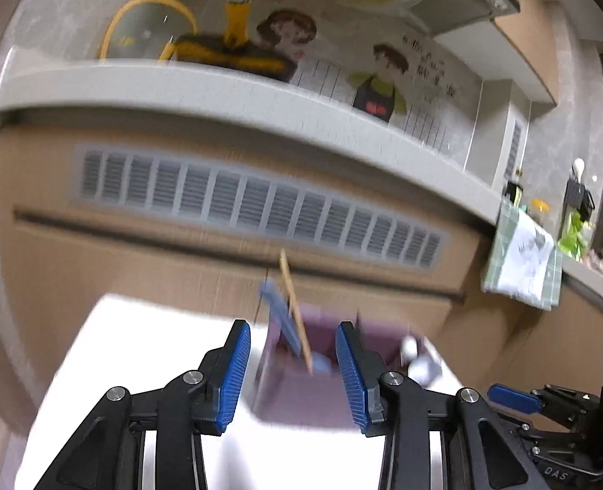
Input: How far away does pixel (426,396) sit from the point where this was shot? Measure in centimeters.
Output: 7.0 centimeters
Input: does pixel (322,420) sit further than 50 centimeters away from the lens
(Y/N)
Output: N
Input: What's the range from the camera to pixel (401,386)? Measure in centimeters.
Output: 7.0 centimeters
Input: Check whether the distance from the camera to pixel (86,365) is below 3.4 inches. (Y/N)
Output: N
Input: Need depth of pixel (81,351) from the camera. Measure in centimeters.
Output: 21.0 centimeters
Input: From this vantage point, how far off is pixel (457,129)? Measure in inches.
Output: 37.8 inches
